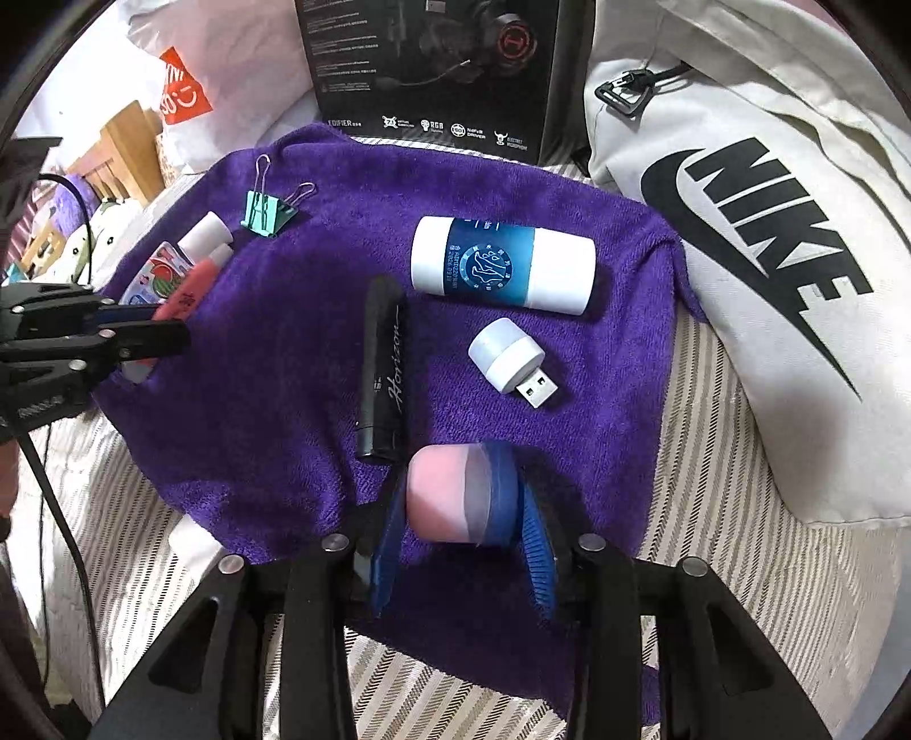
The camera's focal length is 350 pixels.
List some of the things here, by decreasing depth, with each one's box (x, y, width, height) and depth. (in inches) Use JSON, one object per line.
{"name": "teal binder clip", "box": [241, 154, 76, 83], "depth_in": 7.0}
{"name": "purple towel", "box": [97, 125, 602, 591], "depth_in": 5.3}
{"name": "white and blue bottle", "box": [411, 216, 185, 99], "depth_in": 5.2}
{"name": "pink tube", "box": [122, 244, 111, 140], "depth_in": 5.2}
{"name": "white USB light", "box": [469, 317, 88, 91], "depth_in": 4.8}
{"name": "black marker pen", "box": [356, 275, 49, 189], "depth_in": 4.7}

